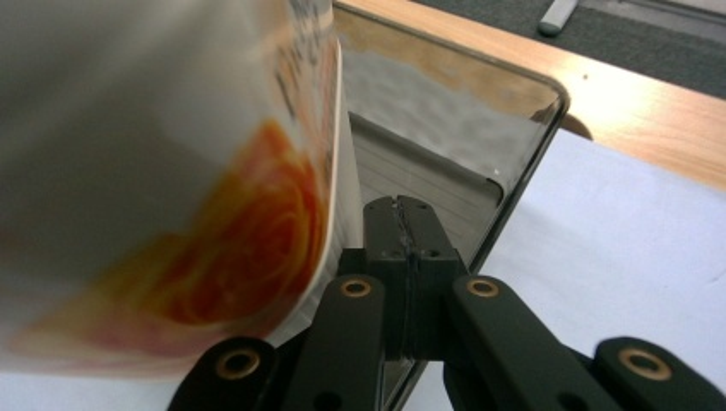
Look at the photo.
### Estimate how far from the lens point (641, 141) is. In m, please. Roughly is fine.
Roughly 0.24 m.

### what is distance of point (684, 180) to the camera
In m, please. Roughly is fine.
Around 0.20 m.

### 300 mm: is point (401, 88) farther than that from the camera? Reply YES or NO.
NO

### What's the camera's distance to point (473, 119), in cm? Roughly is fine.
18 cm, roughly.

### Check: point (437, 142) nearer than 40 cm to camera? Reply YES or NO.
YES

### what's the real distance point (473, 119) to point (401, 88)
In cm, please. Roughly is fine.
I get 4 cm.

